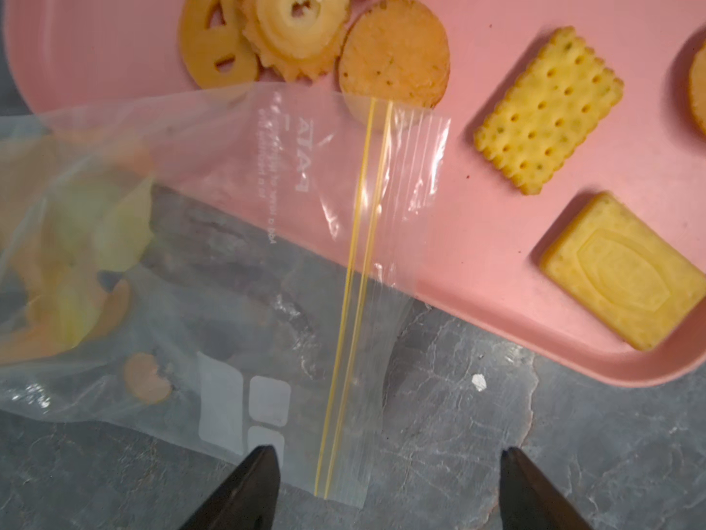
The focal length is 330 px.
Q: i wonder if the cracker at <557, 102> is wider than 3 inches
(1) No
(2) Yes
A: (1)
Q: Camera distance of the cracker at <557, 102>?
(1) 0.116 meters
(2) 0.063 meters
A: (1)
